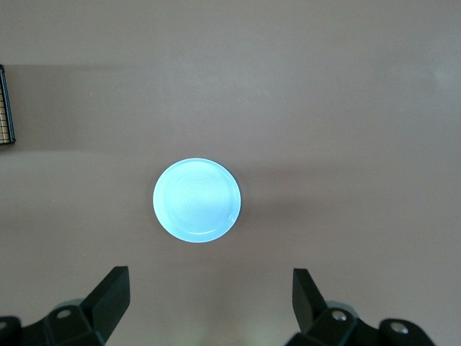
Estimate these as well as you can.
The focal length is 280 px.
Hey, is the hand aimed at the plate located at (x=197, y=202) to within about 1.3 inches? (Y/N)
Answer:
N
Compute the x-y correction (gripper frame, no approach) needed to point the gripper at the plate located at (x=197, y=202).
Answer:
Left 0.060 metres, down 0.052 metres.
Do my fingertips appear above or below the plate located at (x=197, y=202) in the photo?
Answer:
Below.
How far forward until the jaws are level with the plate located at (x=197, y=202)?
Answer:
Approx. 0.439 metres.
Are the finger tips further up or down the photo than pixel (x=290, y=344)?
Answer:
Up.
